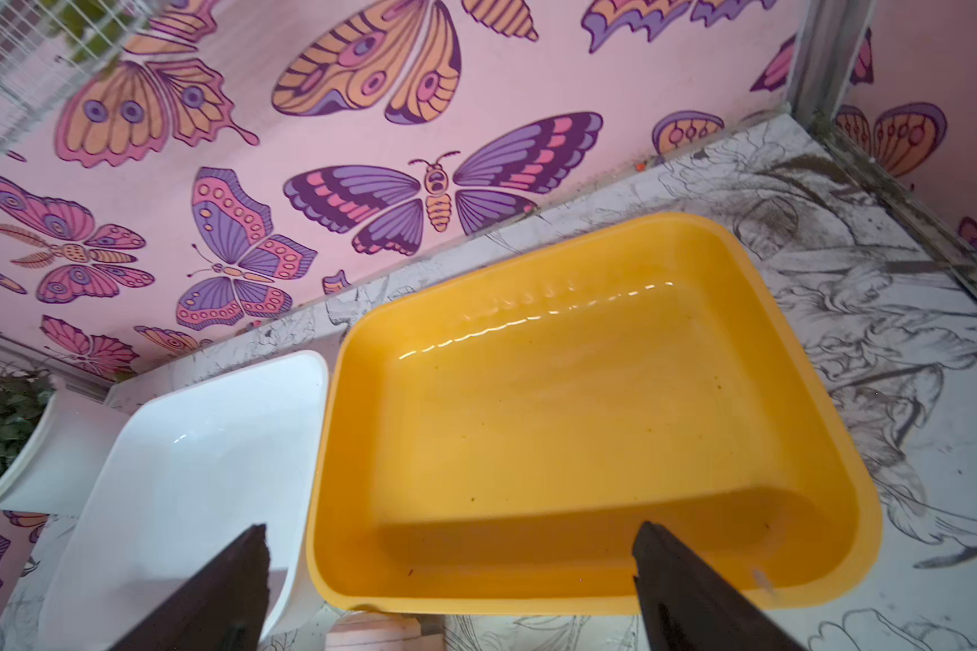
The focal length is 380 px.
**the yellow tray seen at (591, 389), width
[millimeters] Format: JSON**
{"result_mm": 251}

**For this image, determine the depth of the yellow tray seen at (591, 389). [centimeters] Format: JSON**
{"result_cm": 33.2}

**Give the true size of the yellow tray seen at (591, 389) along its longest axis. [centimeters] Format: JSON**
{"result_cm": 35.5}

